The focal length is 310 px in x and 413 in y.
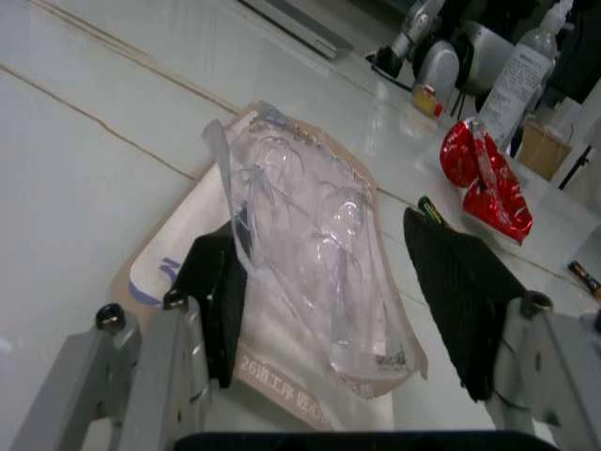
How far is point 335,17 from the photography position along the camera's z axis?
82.76 inches

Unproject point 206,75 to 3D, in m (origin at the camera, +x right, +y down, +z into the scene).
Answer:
(-0.077, -0.096, 0.253)

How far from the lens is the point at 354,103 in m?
0.39

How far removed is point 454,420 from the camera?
0.409 ft

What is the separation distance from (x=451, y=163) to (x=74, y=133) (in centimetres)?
32.1

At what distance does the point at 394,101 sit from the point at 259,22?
0.790ft

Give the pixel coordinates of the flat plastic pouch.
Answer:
(310, 236)

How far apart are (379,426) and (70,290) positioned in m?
0.11

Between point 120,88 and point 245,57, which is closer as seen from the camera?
point 120,88

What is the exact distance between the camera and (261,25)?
1.514 ft

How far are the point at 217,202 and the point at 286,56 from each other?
30.7cm

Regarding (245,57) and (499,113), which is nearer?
(245,57)

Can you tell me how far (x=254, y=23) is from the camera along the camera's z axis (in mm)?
456

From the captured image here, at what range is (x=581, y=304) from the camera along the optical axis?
0.26 m

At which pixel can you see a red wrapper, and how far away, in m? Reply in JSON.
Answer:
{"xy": [488, 179], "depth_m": 0.268}

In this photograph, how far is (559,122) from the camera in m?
1.73

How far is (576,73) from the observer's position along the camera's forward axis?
5.489 ft

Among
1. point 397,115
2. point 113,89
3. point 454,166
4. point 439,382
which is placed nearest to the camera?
point 439,382

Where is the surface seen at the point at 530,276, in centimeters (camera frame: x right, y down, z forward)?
(19.9, 3.0, 25.7)
